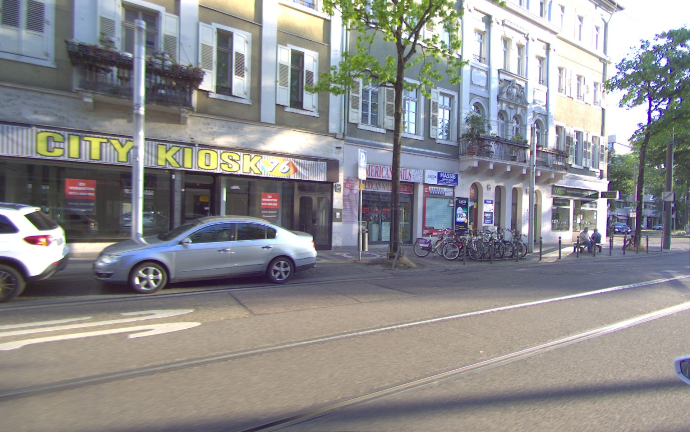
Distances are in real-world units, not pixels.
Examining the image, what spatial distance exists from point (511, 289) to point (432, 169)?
10.7m

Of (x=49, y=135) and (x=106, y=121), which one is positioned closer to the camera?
(x=49, y=135)

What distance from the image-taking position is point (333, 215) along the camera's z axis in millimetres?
14607

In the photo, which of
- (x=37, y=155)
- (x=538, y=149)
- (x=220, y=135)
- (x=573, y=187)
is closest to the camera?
(x=37, y=155)

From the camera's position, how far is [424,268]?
35.1ft

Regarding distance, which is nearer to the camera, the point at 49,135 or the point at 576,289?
the point at 576,289

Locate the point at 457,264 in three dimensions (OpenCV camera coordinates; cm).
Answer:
(364, 146, 1173)

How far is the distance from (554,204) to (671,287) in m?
16.9

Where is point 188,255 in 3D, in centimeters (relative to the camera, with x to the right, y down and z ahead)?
(-326, 72, 727)

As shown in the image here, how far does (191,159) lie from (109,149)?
2.24 m

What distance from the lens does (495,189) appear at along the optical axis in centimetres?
2117

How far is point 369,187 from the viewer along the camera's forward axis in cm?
1614

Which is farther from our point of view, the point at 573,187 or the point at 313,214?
the point at 573,187

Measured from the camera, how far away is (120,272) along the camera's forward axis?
6.77m

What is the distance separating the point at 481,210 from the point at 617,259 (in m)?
6.72

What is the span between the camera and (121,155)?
10.6 m

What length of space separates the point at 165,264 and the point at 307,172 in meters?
7.45

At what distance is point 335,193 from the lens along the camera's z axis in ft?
48.1

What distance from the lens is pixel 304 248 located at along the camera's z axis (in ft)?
28.4

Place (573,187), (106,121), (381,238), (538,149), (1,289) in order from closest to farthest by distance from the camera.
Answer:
(1,289) → (106,121) → (381,238) → (538,149) → (573,187)

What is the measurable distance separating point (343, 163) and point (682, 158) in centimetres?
5887

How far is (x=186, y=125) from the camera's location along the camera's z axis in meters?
11.6

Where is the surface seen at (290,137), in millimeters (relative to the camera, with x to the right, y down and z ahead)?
(-2199, -2980, 13514)
